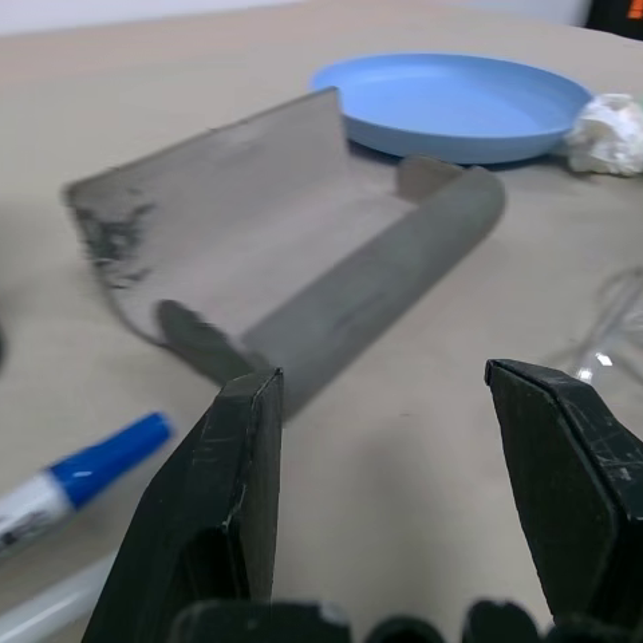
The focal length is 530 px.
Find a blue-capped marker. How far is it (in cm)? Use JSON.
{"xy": [32, 496], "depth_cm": 11.9}
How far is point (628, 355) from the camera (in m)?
0.18
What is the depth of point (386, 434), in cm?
14.8
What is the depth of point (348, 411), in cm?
15.4
